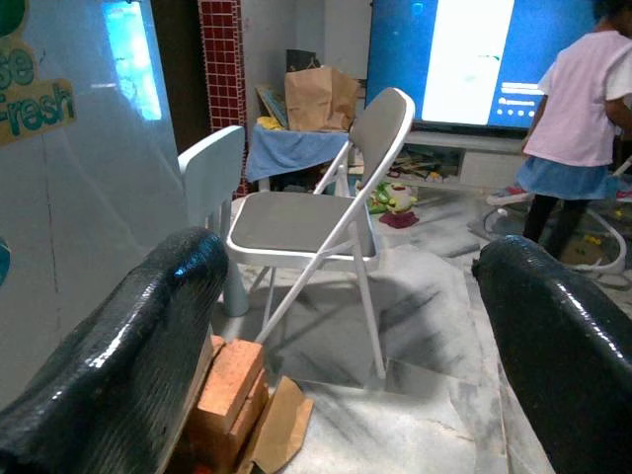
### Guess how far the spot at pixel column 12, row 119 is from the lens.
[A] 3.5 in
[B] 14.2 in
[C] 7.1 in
[B] 14.2 in

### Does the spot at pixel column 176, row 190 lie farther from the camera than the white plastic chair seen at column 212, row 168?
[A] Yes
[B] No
[B] No

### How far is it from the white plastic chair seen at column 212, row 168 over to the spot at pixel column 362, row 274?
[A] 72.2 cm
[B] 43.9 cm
[B] 43.9 cm

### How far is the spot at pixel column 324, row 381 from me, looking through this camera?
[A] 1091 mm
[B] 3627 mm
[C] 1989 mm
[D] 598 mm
[A] 1091 mm

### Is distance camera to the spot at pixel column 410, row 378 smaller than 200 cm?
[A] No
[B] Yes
[B] Yes

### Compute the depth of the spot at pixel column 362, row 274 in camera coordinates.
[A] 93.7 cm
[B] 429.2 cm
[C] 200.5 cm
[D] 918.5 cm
[A] 93.7 cm

